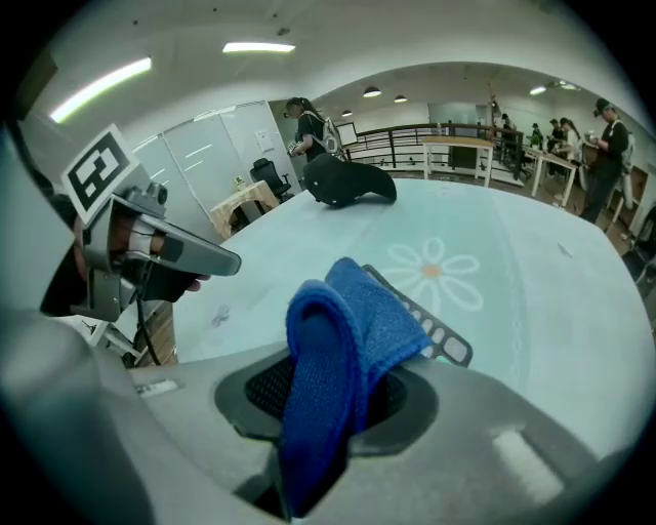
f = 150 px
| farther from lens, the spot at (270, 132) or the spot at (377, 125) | the spot at (377, 125) |
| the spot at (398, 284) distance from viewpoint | 19.0cm |
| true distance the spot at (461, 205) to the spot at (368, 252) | 27.4cm |
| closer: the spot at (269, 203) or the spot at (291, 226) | the spot at (291, 226) |
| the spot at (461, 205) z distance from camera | 28.3cm |
